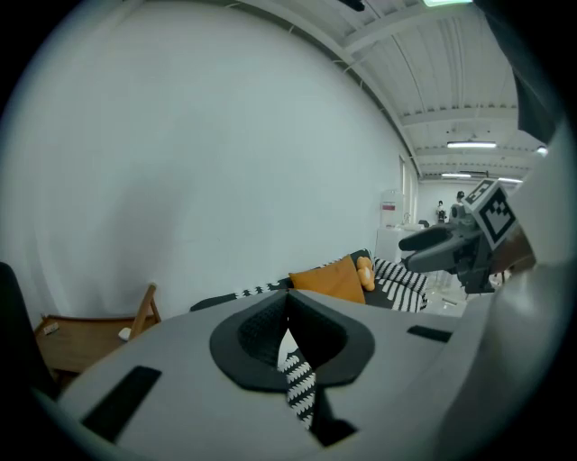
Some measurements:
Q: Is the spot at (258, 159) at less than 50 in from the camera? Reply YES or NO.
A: YES
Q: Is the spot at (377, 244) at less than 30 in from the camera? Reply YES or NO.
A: NO
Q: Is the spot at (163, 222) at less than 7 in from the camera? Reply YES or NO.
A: NO
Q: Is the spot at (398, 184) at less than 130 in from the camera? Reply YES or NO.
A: YES
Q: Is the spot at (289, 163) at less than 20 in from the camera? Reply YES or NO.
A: NO
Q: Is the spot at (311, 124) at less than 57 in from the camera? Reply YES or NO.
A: YES
